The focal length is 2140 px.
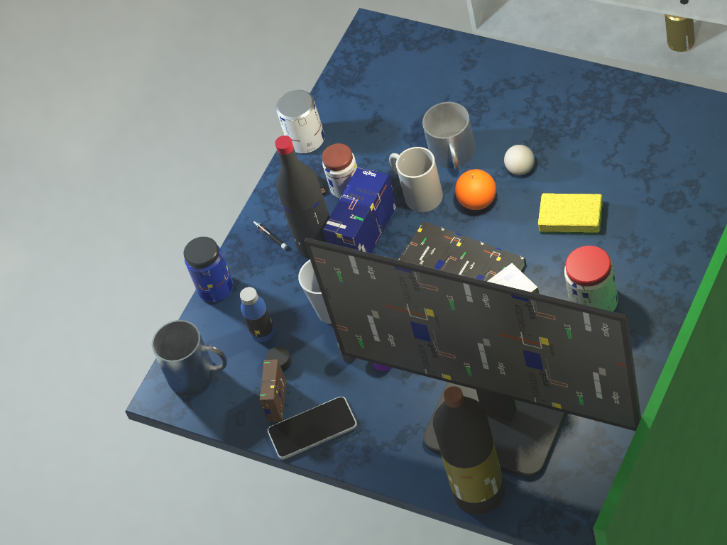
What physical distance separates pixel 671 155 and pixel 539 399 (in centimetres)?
65.2

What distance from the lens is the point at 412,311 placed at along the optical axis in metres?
3.474

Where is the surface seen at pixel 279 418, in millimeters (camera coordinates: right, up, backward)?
(-148, -256, -3754)

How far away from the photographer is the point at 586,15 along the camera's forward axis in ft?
17.394

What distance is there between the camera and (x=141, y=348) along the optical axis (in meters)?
4.969

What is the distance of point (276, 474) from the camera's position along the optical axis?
4706 millimetres

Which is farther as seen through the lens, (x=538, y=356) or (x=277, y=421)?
(x=277, y=421)

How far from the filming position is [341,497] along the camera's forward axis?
182.82 inches

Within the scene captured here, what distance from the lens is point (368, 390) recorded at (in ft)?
12.367

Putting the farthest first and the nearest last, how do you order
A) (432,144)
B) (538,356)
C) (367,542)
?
1. (367,542)
2. (432,144)
3. (538,356)

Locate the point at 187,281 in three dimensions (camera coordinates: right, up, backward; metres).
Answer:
(-0.417, -0.021, -5.058)

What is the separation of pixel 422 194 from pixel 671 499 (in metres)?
0.720

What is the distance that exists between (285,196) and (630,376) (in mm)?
776

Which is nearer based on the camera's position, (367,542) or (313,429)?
(313,429)

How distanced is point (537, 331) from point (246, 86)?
7.110 ft

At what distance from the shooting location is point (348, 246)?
388.0cm

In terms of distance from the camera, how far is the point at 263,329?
12.600ft
